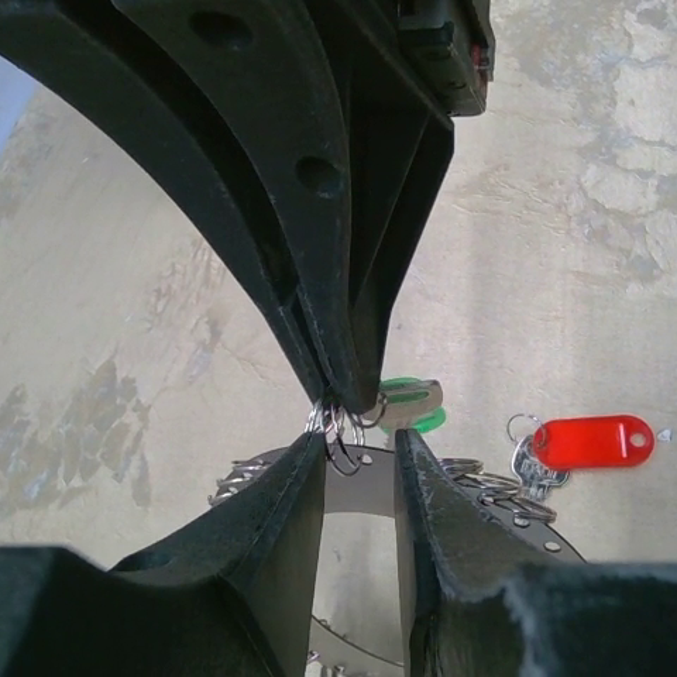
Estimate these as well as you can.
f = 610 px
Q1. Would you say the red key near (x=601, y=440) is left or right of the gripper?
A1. right

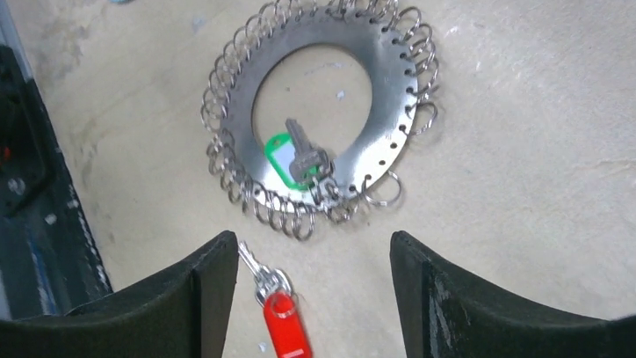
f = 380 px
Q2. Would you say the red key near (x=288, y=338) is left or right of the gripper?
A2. left

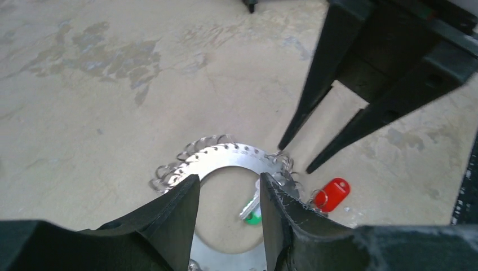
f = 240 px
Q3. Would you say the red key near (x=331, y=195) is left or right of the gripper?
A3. right

